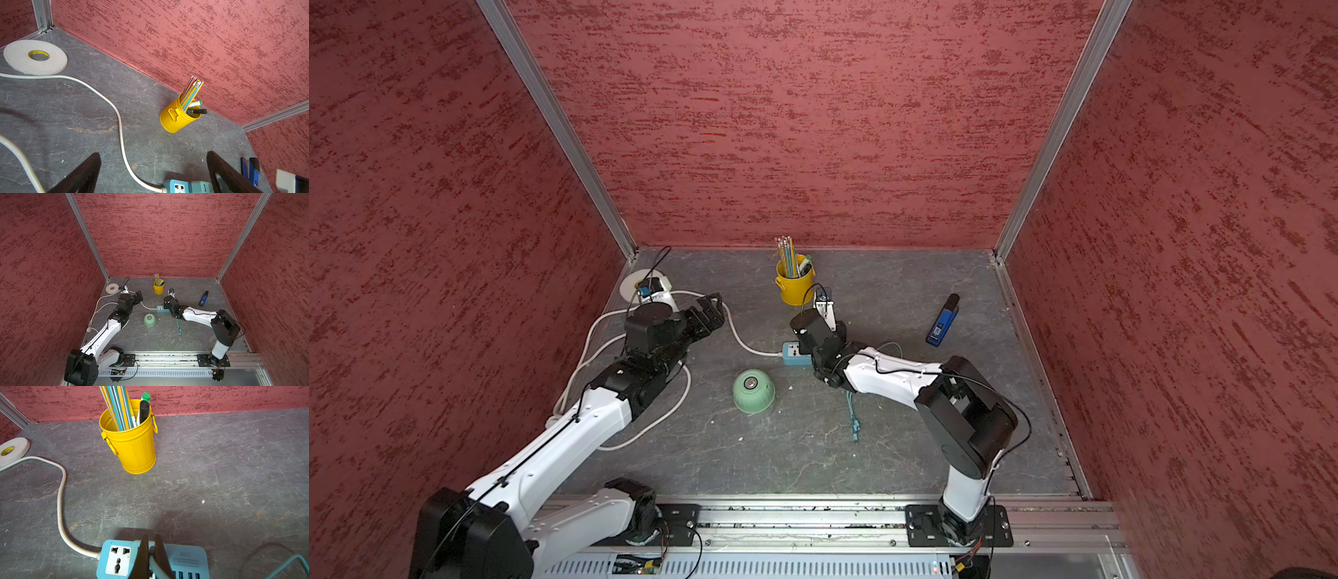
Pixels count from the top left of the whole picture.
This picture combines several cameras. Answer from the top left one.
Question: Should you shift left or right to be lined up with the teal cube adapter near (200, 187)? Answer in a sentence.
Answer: With the gripper as reference, the teal cube adapter near (200, 187) sits to the right.

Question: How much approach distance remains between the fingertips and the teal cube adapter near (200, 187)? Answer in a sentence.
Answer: Depth-wise, along the approach, the teal cube adapter near (200, 187) lies in front of the fingers by 7.9 centimeters.

